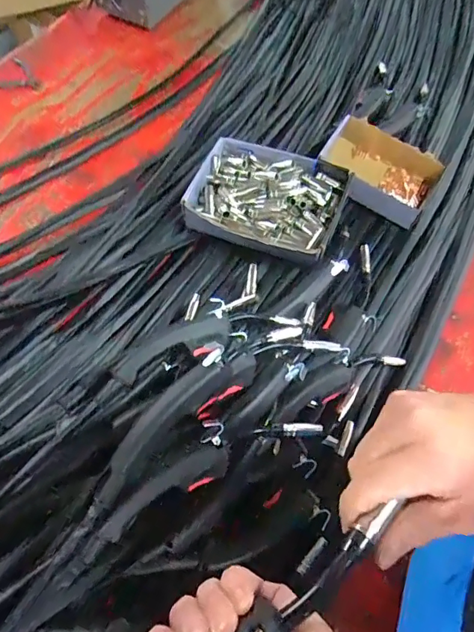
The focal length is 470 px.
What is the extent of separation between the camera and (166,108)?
3.432 ft

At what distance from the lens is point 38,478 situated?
0.58m

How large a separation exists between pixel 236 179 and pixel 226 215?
0.09 m

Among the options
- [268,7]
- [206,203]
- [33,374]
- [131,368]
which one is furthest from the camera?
[268,7]

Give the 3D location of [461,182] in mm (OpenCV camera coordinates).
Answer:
(434, -258, 905)

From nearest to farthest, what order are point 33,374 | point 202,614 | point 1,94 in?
point 202,614, point 33,374, point 1,94

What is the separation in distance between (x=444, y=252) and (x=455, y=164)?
20.5 centimetres

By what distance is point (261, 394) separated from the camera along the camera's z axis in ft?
1.90

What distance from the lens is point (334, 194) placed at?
0.80m

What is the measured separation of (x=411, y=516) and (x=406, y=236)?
628mm

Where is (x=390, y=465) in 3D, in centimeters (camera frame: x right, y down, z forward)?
(9.4, 9.2, 28.8)

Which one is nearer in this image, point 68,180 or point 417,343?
point 417,343

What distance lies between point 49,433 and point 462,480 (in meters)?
0.48

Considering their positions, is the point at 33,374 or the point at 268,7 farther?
the point at 268,7

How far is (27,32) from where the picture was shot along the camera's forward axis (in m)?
2.21

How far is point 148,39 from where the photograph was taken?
1.20 meters

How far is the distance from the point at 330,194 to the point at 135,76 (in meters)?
0.72

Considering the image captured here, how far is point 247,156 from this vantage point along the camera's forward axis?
83.0cm

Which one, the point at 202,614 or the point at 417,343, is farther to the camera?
the point at 417,343

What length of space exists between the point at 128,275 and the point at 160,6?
791 mm

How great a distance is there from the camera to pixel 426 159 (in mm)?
822

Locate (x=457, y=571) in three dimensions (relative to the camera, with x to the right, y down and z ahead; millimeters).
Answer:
(183, 212, 389)

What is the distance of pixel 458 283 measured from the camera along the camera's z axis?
825 mm
